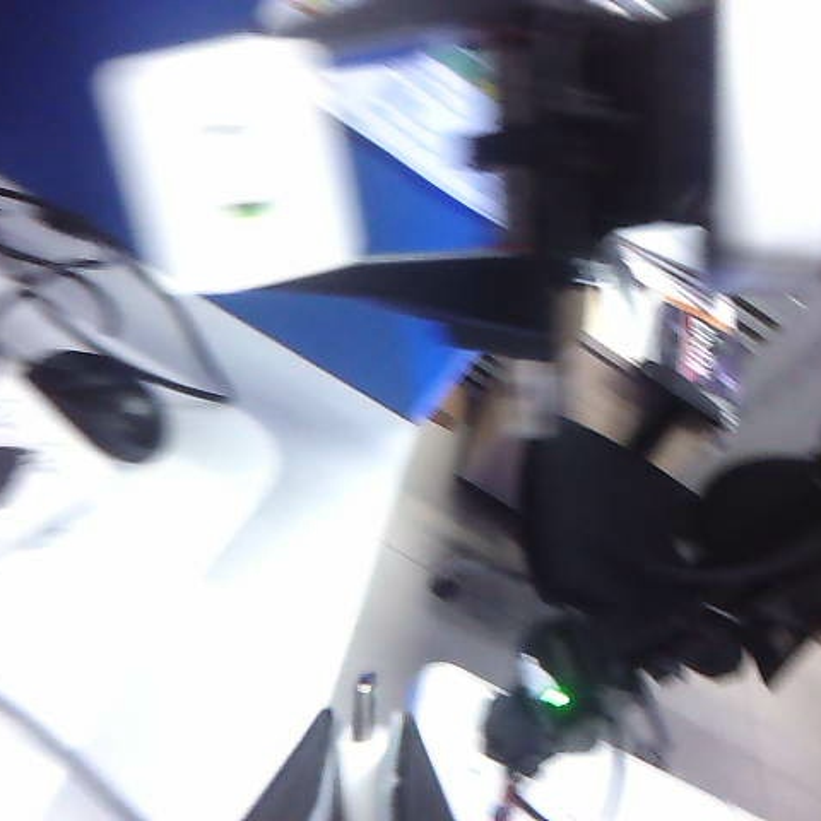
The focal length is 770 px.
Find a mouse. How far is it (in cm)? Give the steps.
Pixel: (93, 389)
Endpoints: (58, 353), (156, 451)
Apparent span = sqrt((156 - 58)^2 + (451 - 353)^2) = 139 px
Actual span ≈ 9.6 cm
Depth = focal length * actual span / apparent span = 770 * 9.6 / 139 = 53.2 cm
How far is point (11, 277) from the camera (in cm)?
69.6
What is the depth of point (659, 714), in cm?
187.2
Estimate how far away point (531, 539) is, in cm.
144.5
